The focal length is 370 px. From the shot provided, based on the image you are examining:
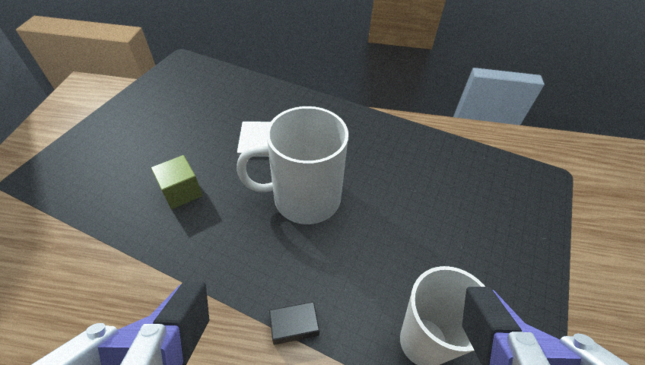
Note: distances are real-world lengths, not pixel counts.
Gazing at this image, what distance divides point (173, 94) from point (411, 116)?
1.230 ft

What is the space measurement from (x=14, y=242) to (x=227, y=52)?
6.804 feet

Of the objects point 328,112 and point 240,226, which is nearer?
point 328,112

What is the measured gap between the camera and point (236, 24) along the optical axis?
2.49 m

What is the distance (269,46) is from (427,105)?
1065 mm

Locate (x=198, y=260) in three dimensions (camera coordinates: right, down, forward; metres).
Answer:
(-0.137, 0.086, 0.403)

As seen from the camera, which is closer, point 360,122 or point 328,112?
point 328,112

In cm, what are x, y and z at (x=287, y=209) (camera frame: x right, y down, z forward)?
(-4.0, 3.1, 42.3)

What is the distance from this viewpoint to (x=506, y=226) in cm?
44.4

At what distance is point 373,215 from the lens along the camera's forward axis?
1.468 ft

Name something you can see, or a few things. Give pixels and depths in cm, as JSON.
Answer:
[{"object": "mug", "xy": [303, 179], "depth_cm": 37.2}, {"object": "cup", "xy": [437, 316], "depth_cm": 35.4}, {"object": "tile", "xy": [252, 135], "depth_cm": 51.7}, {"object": "block", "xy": [293, 323], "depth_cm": 34.7}]

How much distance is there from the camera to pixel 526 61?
2.32 m

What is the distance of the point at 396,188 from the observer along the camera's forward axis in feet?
1.56

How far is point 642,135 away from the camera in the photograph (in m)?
1.91

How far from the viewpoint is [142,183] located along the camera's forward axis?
18.41 inches

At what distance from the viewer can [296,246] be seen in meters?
0.42

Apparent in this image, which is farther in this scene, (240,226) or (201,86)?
(201,86)

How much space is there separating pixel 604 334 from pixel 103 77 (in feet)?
2.48
